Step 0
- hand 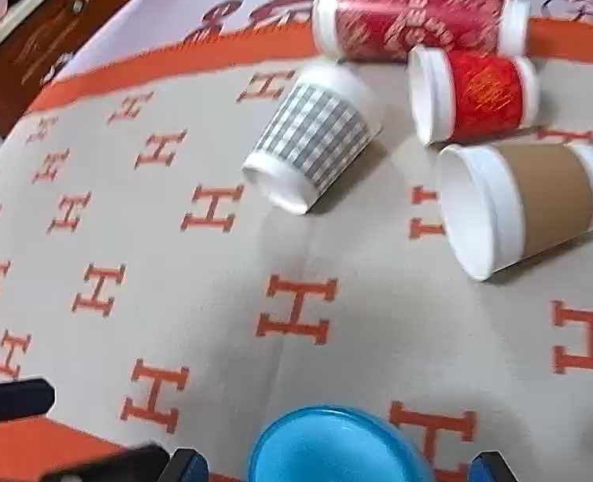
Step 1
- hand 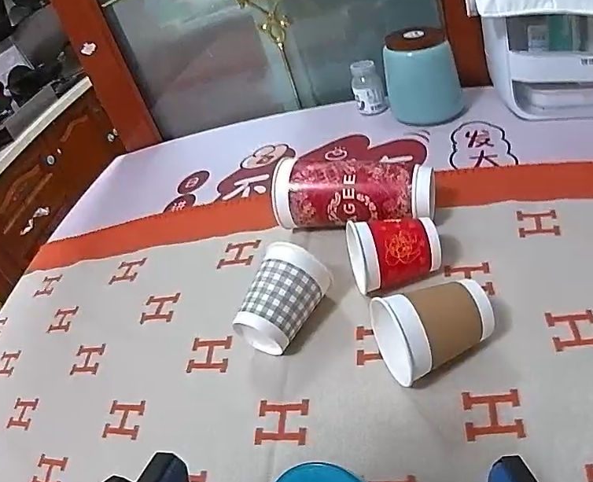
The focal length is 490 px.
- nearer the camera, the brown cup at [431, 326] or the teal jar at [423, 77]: the brown cup
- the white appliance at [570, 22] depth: 55.0 centimeters
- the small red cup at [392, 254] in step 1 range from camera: 42.9 centimeters
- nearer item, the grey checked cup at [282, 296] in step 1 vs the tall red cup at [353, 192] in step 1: the grey checked cup
